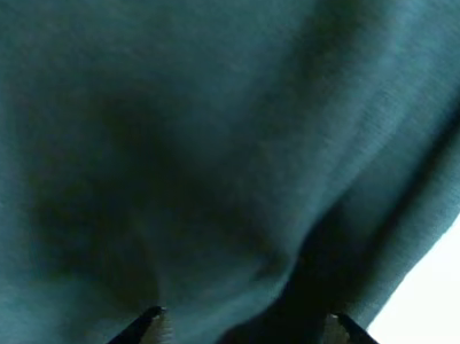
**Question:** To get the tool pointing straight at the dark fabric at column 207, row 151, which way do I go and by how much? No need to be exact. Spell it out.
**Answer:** Left by one centimetre, up by four centimetres

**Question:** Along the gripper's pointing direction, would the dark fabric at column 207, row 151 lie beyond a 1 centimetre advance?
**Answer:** Yes

